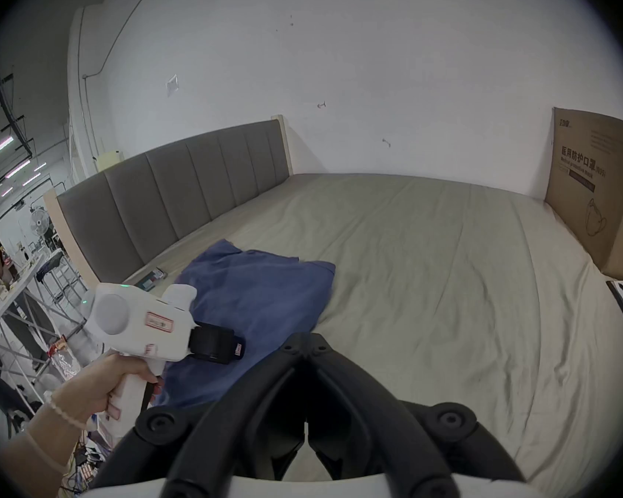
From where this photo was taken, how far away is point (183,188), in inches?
~25.5 inches
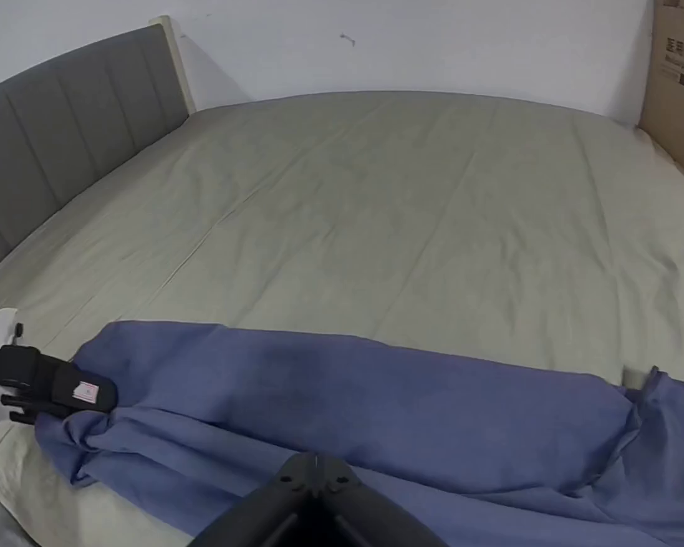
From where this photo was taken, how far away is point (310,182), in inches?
~20.6 inches
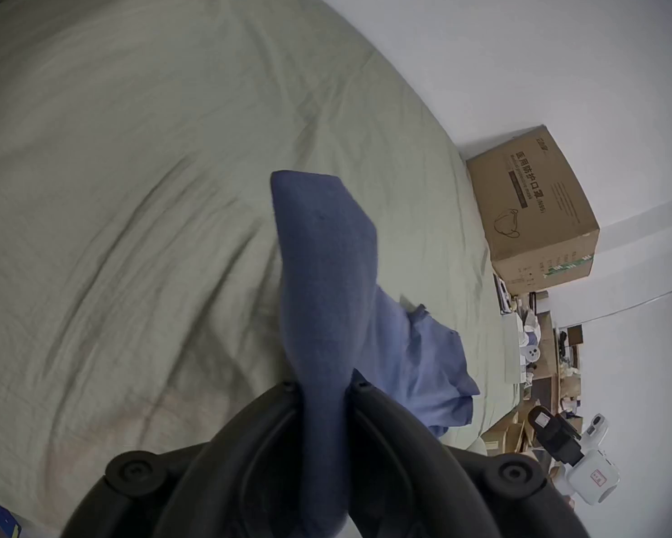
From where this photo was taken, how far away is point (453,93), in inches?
~33.0 inches
